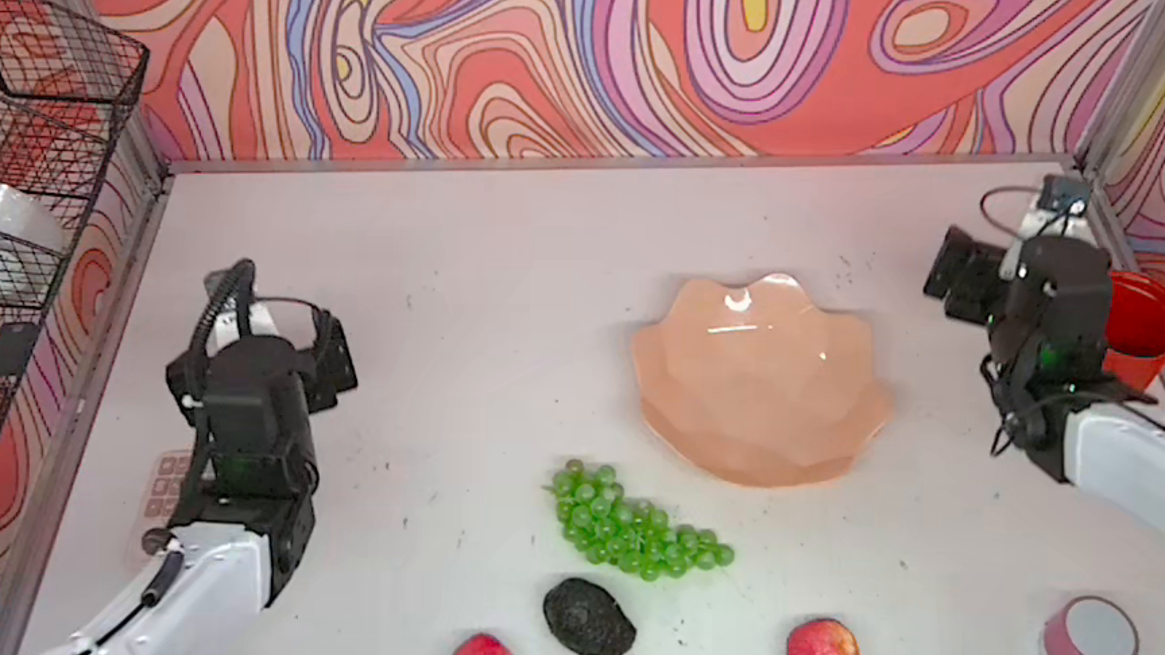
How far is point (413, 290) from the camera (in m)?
1.106
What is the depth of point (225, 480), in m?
0.683
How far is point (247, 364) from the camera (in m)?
0.672
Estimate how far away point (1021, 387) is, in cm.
70.5
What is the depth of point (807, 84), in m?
1.204
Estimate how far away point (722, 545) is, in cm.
91.4
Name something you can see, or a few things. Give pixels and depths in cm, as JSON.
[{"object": "green fake grape bunch", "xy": [596, 515], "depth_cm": 87.8}, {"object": "dark fake avocado", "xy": [579, 609], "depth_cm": 82.8}]
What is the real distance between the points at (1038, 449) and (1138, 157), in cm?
68.1
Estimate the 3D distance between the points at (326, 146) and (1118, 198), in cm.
100.7
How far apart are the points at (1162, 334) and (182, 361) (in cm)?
86.1
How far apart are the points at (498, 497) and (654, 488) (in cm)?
15.1
